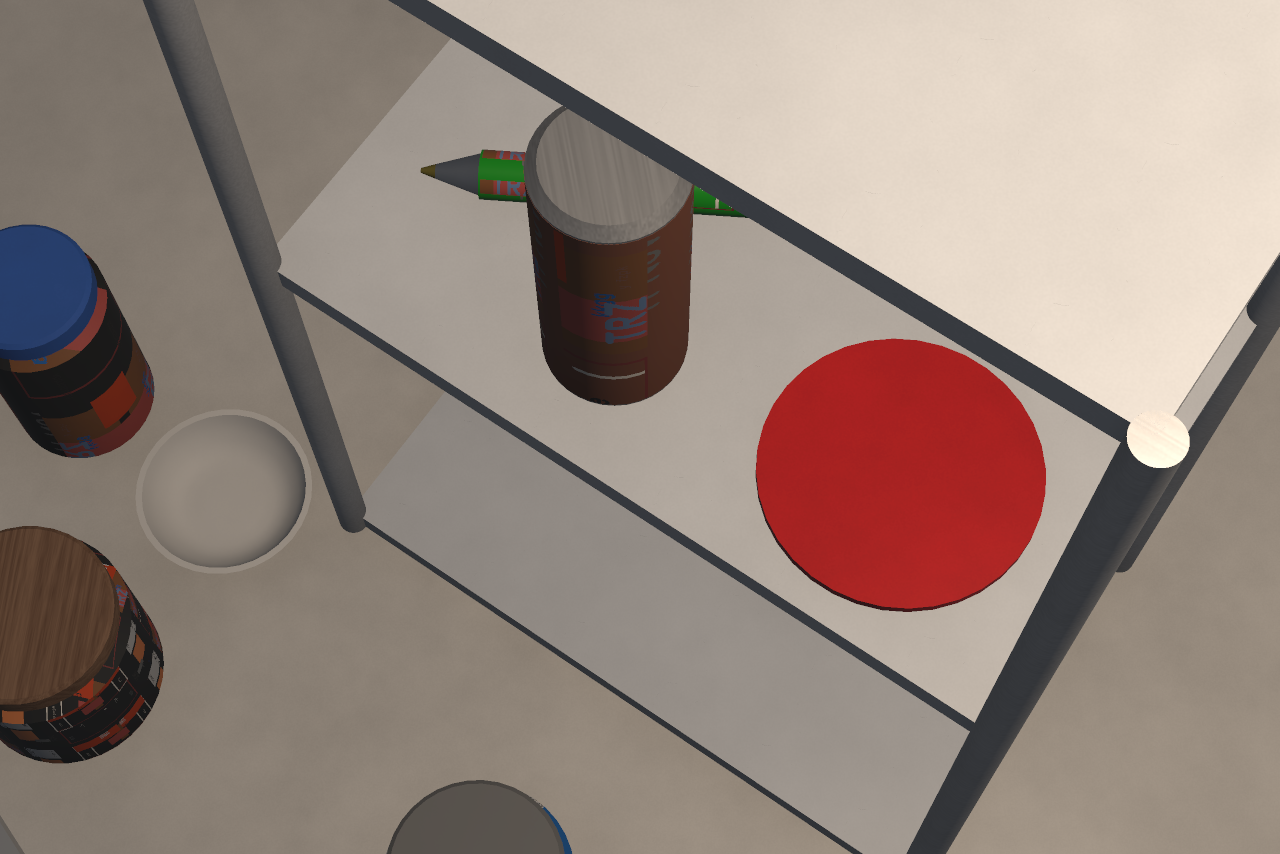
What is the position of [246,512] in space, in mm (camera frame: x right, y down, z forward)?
(-190, 41, 1068)

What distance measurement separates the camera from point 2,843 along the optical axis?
166.1 centimetres

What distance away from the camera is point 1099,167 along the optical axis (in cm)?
53.0

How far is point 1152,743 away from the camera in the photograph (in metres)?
1.026

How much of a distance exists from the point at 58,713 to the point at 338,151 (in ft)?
1.129

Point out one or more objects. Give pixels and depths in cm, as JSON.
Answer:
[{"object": "jar", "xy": [67, 347], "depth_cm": 98.2}, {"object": "can", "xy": [607, 261], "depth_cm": 68.4}]

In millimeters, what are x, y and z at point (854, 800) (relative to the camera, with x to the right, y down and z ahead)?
(98, 170, 1004)

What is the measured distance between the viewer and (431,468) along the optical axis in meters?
1.067

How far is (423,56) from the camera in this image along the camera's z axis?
117.1cm

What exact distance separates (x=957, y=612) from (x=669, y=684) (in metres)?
0.285

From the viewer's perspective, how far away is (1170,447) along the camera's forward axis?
0.502 meters

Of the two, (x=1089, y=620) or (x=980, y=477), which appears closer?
(x=980, y=477)

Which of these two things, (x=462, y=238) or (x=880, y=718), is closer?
(x=462, y=238)

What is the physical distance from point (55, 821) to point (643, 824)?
0.887 ft

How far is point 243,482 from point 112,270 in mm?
140

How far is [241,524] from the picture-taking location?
3.495ft

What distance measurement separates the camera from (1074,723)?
40.54 inches

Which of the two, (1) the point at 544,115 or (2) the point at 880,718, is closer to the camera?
(1) the point at 544,115
